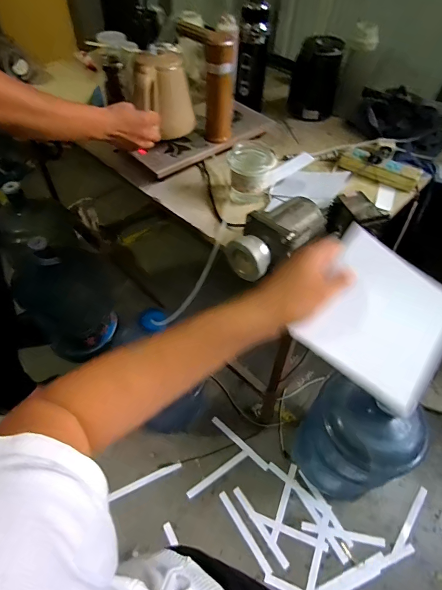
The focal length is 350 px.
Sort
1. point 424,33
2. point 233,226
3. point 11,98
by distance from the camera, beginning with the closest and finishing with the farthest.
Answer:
point 11,98 → point 233,226 → point 424,33

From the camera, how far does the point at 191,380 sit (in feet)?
1.065

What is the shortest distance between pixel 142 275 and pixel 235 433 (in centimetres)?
73.4

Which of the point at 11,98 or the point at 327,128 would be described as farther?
the point at 327,128

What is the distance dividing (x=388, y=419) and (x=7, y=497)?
790mm

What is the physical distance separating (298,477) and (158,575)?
0.755m

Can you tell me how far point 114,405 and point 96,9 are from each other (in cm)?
213.6

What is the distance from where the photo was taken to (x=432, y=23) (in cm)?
105.4

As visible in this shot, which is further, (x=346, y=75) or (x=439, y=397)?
(x=439, y=397)

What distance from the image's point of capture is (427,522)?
0.935 meters

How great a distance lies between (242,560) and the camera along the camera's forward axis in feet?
2.920

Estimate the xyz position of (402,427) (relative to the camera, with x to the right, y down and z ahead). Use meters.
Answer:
(0.396, 0.291, 0.757)

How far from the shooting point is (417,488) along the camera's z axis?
972mm

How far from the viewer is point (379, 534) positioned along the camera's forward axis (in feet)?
3.052

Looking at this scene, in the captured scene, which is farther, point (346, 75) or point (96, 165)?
point (96, 165)

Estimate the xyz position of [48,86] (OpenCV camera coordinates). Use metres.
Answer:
(-0.530, -0.640, 1.065)

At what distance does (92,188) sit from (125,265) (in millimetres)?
368

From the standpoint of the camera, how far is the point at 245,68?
867 millimetres

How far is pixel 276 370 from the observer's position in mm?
1115

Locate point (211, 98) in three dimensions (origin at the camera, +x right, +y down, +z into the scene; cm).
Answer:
(-2.0, -40.8, 71.9)

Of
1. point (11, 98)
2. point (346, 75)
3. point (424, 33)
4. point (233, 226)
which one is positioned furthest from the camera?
point (424, 33)

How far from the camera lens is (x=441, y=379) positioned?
45.37 inches

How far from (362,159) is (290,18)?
89.7cm
